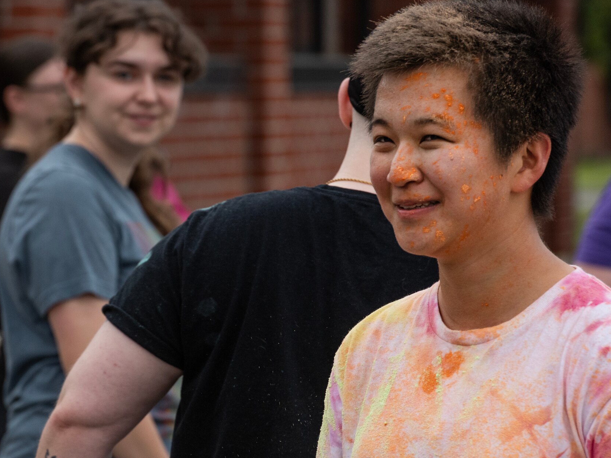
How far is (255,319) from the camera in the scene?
3691 millimetres

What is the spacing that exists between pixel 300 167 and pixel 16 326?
10112mm

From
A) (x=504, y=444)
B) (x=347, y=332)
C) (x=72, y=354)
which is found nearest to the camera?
(x=504, y=444)

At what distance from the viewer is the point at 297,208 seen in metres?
3.76

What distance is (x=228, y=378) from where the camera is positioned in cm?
372

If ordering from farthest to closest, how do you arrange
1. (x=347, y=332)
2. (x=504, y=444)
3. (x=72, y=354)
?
(x=72, y=354) > (x=347, y=332) > (x=504, y=444)

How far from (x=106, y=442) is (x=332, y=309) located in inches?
23.3

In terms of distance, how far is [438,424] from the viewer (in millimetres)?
2629

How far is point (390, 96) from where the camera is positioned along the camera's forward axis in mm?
2785

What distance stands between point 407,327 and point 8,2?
25.0ft

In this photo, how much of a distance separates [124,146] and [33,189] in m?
0.66

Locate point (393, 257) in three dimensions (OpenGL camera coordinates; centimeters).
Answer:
(17, -6, -374)

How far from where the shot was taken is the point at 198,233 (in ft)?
12.4

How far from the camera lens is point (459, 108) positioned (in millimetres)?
2681

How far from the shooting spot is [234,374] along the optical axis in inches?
146

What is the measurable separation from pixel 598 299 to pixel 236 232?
1.29 m

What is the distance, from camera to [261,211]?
12.3 ft

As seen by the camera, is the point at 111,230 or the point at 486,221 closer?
the point at 486,221

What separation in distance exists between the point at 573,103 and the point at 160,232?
11.4ft

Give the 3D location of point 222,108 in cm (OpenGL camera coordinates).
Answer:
(-61, 88, -1379)

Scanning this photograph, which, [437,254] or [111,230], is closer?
[437,254]

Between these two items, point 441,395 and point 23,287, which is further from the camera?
point 23,287

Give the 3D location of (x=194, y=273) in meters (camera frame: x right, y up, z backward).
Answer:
(-0.22, -0.09, -3.71)
